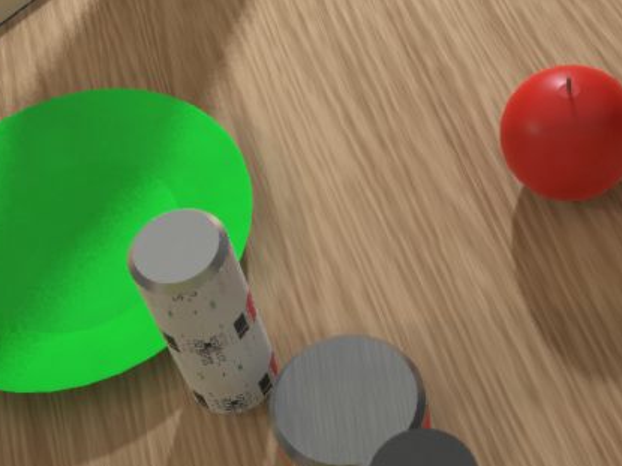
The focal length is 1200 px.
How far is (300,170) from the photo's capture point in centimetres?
78.9

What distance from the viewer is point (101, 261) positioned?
76.8 cm

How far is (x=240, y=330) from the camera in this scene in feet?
2.07

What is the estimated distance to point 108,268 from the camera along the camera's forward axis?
0.76m

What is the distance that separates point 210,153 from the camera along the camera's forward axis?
2.589ft

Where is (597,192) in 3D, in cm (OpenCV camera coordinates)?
(16.6, -2.4, 70.7)

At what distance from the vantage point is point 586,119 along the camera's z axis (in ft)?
2.24

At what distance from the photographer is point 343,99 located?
0.82 meters

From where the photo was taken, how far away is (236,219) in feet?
2.46

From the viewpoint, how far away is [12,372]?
71.3 centimetres
